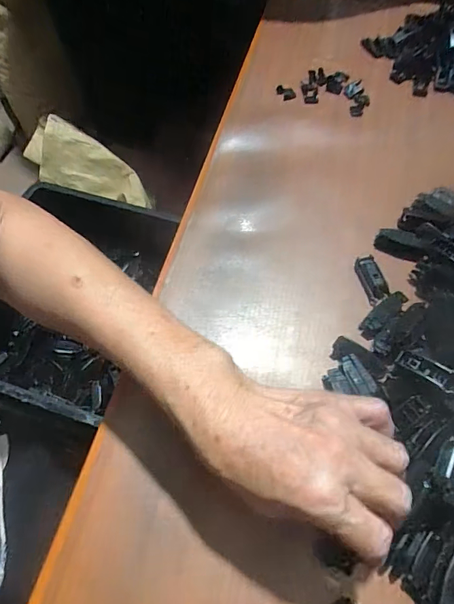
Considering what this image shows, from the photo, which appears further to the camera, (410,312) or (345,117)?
(345,117)

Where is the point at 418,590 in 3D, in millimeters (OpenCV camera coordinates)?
(127, 191, 269)

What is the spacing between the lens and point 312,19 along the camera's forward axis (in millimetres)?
665

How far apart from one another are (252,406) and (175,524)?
128 mm

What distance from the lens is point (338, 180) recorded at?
1.543ft

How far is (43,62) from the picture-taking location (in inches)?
42.77

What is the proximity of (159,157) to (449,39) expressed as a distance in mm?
999

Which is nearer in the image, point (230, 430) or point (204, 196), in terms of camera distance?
point (230, 430)

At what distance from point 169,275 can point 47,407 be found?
14.58 inches

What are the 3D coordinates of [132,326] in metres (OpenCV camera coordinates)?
(-0.059, 0.016, 0.256)

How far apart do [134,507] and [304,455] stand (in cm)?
15.5

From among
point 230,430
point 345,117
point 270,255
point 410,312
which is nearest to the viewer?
point 230,430

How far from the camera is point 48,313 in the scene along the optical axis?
28.2 cm

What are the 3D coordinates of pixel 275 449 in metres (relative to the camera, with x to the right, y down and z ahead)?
(0.026, 0.079, 0.218)

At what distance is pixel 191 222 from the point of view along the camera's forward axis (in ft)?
1.44

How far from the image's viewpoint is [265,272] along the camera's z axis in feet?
1.36

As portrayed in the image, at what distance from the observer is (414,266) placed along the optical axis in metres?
0.40

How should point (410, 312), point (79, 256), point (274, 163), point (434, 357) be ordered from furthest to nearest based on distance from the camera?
point (274, 163), point (410, 312), point (434, 357), point (79, 256)

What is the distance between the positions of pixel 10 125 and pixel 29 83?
0.20 meters

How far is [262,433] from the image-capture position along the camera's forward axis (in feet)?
0.74

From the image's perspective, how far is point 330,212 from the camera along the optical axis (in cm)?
44.7

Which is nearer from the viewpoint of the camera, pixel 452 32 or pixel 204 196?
pixel 204 196

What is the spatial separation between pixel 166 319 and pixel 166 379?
1.67 inches
